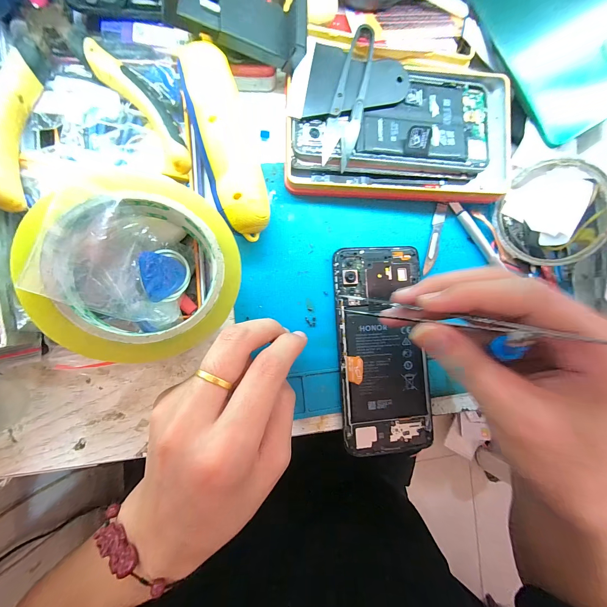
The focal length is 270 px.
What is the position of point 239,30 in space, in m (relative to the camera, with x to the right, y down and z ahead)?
(-0.040, -0.173, 0.172)

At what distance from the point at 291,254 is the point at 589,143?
0.254 meters

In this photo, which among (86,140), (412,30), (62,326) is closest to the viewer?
(62,326)

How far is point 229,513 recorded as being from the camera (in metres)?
0.141

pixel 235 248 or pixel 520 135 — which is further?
pixel 520 135

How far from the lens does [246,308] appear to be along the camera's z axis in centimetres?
20.3

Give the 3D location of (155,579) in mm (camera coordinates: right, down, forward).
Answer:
(-85, 159, 156)

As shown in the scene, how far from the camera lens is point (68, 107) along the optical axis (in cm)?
17.3

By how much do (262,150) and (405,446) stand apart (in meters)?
0.253

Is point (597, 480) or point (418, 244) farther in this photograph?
point (418, 244)

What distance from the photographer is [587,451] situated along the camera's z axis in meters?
0.129

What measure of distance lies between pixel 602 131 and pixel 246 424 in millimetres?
333

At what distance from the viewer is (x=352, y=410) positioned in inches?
7.99

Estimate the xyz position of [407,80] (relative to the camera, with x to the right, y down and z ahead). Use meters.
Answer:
(0.079, -0.170, 0.207)

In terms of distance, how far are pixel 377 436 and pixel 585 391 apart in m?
0.125

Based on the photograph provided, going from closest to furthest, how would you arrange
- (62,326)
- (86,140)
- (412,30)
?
(62,326)
(86,140)
(412,30)

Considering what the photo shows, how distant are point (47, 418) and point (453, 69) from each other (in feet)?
1.312

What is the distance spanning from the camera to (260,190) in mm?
183

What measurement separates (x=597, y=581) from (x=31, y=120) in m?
0.515

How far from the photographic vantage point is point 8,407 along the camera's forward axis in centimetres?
16.4

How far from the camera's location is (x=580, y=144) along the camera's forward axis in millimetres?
220

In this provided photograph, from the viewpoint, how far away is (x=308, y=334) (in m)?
0.210

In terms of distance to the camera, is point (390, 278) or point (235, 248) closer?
point (235, 248)
